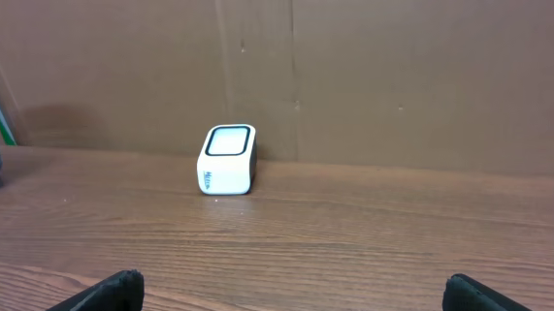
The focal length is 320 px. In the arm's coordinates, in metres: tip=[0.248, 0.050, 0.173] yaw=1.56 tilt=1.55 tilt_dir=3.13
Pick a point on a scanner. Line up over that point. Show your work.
Scanner: pixel (226, 159)
Spot straight below the gripper: below the picture
Gap right in the picture ≈ -0.123 m
Gap up in the picture ≈ 0.408 m
Picture right, in the arm's axes = (cos(yaw), sin(yaw)) = (cos(1.56), sin(1.56)) = (0.011, 1.000)
Picture up, in the arm's axes = (-sin(yaw), cos(yaw)) = (-1.000, 0.011)
Move = gap right × picture right + gap up × picture up = -0.123 × (0.011, 1.000) + 0.408 × (-1.000, 0.011) = (-0.409, -0.119) m
Target = tip + move = (0.248, 0.050) + (-0.409, -0.119) = (-0.161, -0.069) m
Distance to move = √((-0.409)² + (-0.119)²) = 0.426 m
Lined up before the move (within 0.02 m)? 0.426 ≥ 0.02, so no
